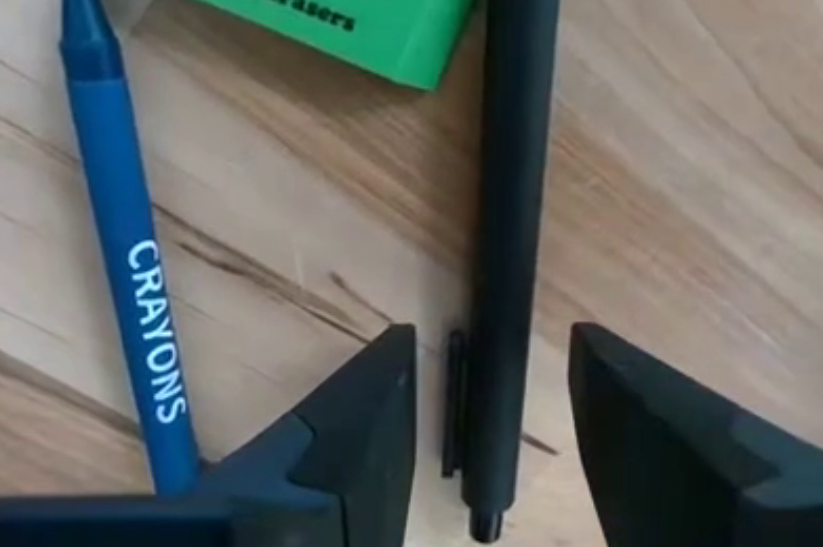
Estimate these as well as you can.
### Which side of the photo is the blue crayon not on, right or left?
right

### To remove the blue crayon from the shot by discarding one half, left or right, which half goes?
left

